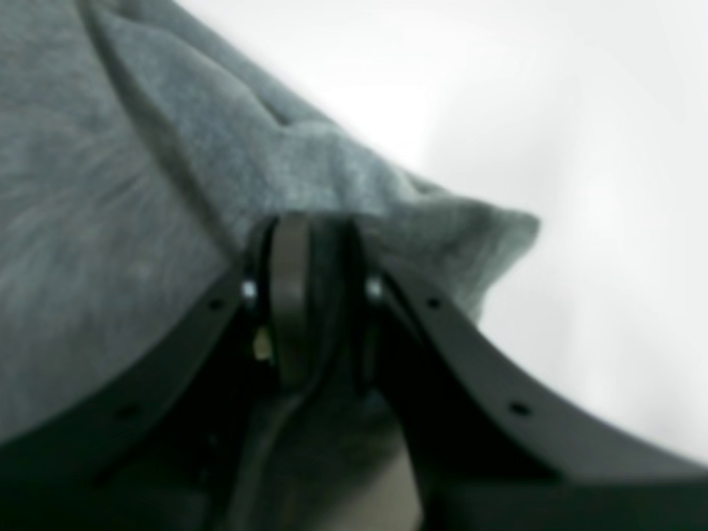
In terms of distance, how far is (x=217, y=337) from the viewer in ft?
0.24

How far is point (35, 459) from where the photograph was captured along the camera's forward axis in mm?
46

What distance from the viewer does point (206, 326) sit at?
0.08 meters

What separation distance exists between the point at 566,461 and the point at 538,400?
0.01 m

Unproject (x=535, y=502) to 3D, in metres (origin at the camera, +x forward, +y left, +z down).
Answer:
(0.040, -0.017, 0.023)

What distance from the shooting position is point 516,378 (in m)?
0.06

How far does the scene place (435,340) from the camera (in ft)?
0.24

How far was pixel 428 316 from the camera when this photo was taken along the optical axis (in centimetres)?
7.9

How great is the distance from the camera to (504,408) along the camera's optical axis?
0.06 meters

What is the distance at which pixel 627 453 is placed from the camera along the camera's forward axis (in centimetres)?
5.2

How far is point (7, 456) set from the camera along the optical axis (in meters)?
0.05

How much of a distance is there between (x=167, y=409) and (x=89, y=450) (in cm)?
1.0

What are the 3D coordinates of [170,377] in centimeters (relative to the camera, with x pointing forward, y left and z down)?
(6.2, 2.9, 1.8)

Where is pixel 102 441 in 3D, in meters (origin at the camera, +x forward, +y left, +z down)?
(0.049, 0.032, 0.023)

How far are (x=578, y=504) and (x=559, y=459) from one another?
10mm
